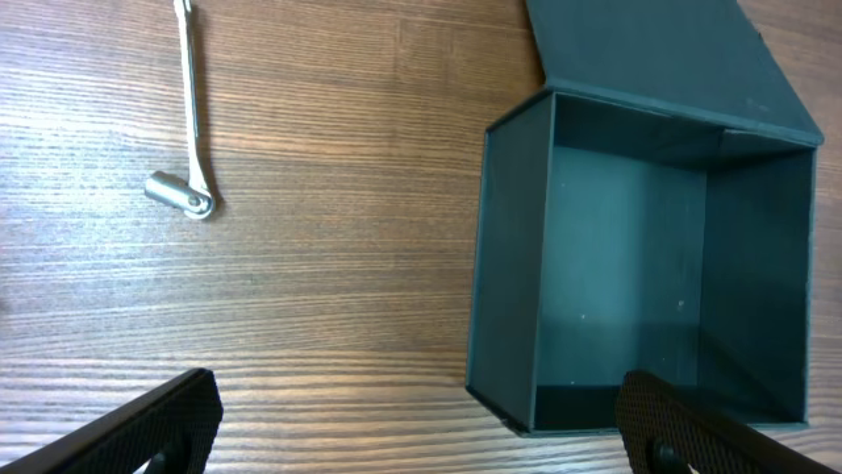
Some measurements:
1. What distance along the pointing axis separates the jaws from the thin silver wrench near (188, 196)? Use a full sentence.
The axial distance from the jaws to the thin silver wrench near (188, 196) is 152 millimeters.
2. What's the left-right separation from the fingertips to the thin silver wrench near (188, 196)? Use a full sentence.
To line the gripper up with the thin silver wrench near (188, 196), it needs to move 129 millimeters left.
